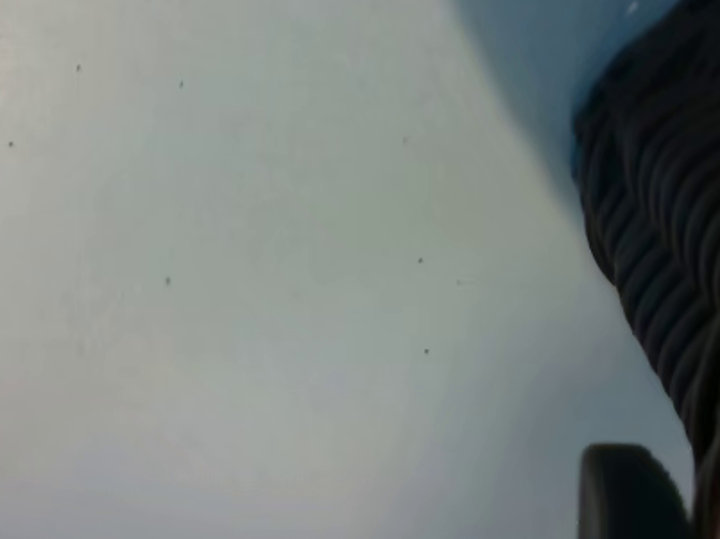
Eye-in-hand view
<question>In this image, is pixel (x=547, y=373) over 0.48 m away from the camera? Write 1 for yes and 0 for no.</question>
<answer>0</answer>
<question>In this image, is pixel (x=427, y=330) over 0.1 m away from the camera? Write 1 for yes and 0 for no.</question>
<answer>1</answer>
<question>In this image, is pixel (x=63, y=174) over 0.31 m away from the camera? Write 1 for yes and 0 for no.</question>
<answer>0</answer>
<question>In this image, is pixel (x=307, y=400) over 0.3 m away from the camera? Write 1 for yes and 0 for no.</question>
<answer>0</answer>
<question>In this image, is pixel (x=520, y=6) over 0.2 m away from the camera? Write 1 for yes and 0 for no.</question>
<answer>0</answer>
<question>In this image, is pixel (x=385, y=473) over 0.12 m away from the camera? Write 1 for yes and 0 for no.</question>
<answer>1</answer>
